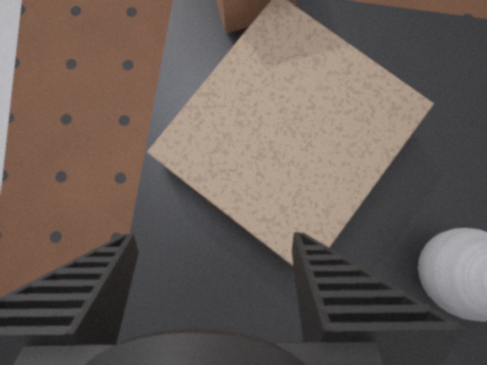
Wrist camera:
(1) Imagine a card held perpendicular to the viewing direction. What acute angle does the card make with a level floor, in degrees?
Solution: 6°.
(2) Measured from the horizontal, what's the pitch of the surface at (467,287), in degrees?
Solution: 37°.
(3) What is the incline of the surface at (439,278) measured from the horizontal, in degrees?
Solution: 66°.
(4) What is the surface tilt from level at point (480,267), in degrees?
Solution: 25°.
